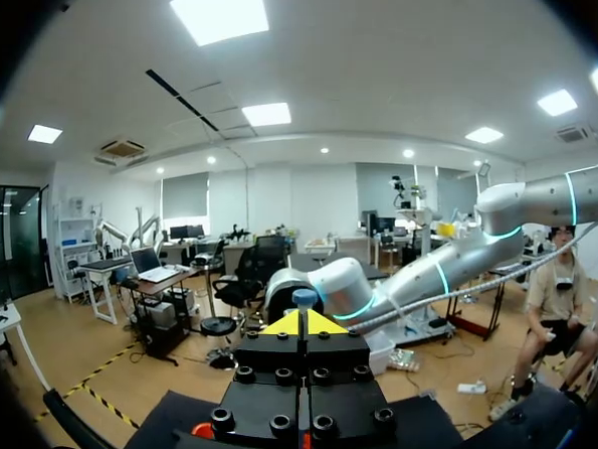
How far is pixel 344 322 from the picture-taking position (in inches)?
15.64

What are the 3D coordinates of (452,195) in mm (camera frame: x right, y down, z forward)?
(4303, -844, 4823)

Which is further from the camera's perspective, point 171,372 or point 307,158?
point 307,158

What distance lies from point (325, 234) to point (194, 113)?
148.24 inches

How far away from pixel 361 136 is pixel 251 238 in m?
3.01

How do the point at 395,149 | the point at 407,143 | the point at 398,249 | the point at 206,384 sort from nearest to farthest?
the point at 206,384
the point at 407,143
the point at 395,149
the point at 398,249

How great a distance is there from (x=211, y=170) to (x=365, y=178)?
12.734ft

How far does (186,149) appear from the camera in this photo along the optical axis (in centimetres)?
339.4

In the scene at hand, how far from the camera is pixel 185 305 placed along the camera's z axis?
2000 millimetres

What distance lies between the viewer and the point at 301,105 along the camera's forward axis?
2.43 meters

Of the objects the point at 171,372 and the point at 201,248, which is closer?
the point at 171,372

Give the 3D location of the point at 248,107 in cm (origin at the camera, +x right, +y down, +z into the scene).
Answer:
(-62.2, -145.4, 230.7)

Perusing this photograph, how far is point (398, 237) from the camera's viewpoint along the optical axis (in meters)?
4.41

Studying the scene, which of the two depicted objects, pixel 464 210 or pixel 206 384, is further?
pixel 464 210

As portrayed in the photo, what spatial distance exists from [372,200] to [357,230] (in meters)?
0.82

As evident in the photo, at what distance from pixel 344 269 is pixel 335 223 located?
15.343 feet

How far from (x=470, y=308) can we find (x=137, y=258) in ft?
12.51

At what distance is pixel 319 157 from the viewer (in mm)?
4550

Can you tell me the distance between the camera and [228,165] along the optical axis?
15.567 feet

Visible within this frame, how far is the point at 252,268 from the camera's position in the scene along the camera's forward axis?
2.64 metres

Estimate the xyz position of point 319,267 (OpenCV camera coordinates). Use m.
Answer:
(0.181, 0.384, 1.888)

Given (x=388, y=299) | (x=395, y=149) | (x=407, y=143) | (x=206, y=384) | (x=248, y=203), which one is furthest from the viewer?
(x=248, y=203)

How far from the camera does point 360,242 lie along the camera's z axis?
4.78m
